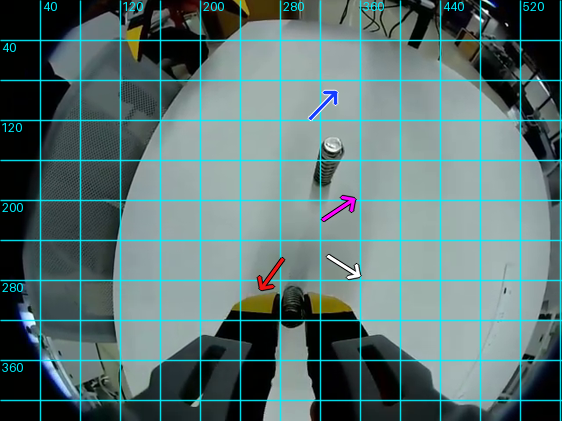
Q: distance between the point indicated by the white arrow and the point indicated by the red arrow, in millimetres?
83 mm

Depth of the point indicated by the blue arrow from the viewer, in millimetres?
183 mm

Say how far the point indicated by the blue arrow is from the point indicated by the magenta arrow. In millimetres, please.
135 mm

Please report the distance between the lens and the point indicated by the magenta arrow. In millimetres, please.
158 mm

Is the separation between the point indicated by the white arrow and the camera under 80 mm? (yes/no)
no

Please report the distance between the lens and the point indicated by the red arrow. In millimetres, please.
148 mm

